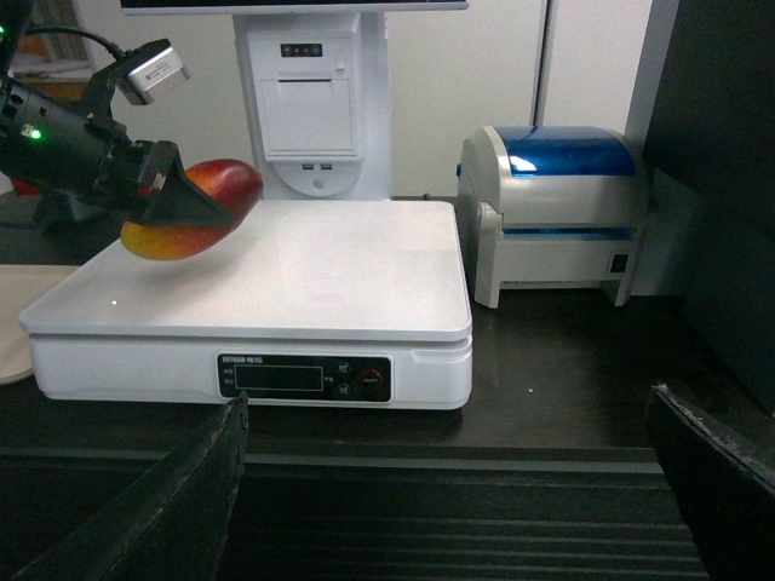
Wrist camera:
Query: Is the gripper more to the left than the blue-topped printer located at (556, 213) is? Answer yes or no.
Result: Yes.
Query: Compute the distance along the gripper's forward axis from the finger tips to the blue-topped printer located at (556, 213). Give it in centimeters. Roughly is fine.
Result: 39 cm.
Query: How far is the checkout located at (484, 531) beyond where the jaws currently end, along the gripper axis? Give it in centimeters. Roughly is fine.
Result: 19 cm.
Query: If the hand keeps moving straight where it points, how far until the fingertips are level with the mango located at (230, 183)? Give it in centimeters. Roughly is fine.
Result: 31 cm.
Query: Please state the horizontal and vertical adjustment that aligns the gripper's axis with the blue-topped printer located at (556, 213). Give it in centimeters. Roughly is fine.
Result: Right 14 cm, then down 10 cm.
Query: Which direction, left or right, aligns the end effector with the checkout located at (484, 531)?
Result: Right.
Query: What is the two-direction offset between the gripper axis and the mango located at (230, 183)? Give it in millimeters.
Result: Left 150 mm, then down 44 mm.
